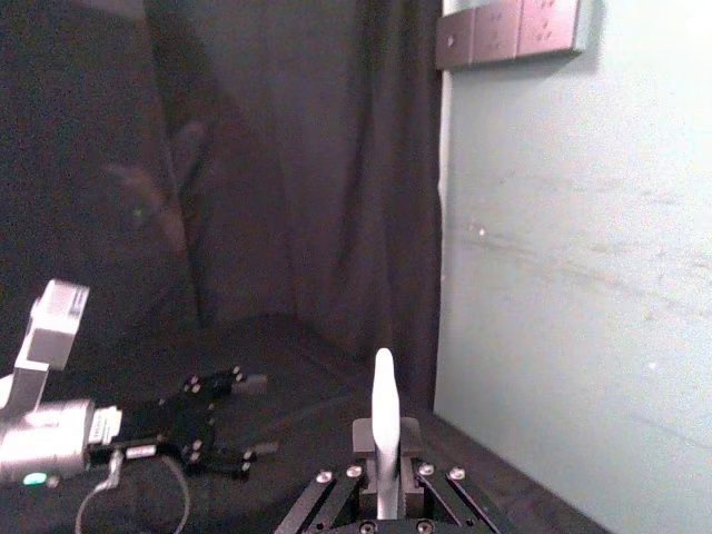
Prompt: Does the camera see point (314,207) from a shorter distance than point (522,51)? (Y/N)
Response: N

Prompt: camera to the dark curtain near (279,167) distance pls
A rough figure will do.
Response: Close to 82 cm.

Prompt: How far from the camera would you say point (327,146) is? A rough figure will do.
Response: Maybe 83 cm.

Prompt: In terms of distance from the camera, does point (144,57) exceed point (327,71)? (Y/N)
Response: N

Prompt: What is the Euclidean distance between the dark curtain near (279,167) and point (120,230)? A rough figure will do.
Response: approx 30 cm

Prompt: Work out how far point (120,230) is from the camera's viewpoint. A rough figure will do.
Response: The depth is 74 cm.

